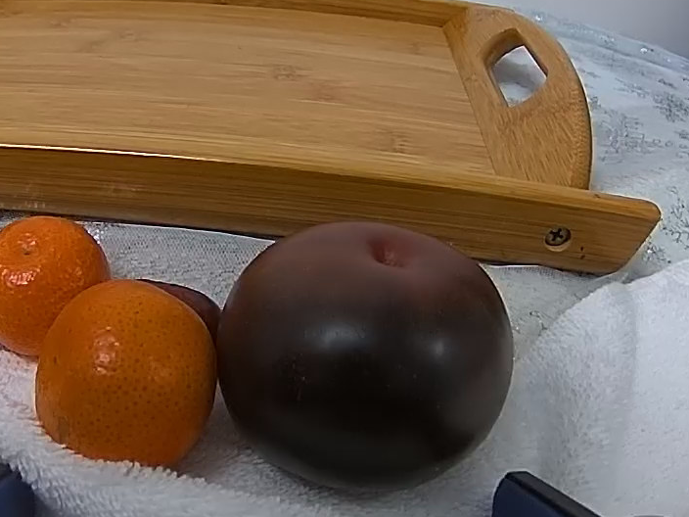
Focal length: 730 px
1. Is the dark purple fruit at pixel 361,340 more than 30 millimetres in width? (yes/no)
Yes
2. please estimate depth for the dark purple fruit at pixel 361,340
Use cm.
13.5 centimetres
